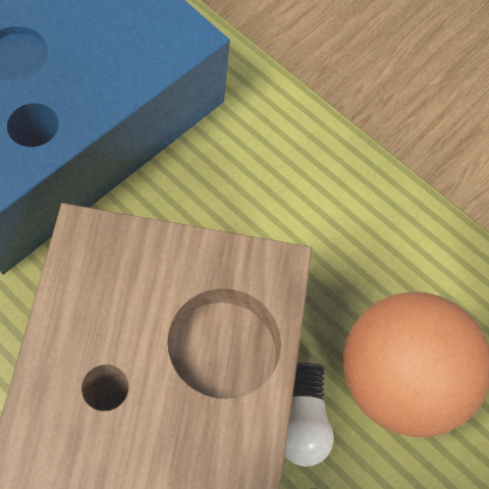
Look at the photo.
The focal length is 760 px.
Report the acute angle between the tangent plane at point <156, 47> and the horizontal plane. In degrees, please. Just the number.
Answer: 0
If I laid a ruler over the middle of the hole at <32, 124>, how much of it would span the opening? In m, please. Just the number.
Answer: 0.021
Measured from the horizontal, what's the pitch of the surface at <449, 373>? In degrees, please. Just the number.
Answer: 23
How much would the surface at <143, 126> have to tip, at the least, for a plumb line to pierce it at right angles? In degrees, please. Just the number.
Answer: 90
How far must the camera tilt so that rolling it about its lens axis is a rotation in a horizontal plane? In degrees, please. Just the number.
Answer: 24
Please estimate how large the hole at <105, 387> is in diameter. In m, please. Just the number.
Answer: 0.015
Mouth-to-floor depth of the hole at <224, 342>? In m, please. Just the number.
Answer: 0.015
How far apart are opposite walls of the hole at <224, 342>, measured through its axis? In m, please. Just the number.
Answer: 0.038
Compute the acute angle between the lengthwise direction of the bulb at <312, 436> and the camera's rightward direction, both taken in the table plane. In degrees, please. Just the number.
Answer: 86
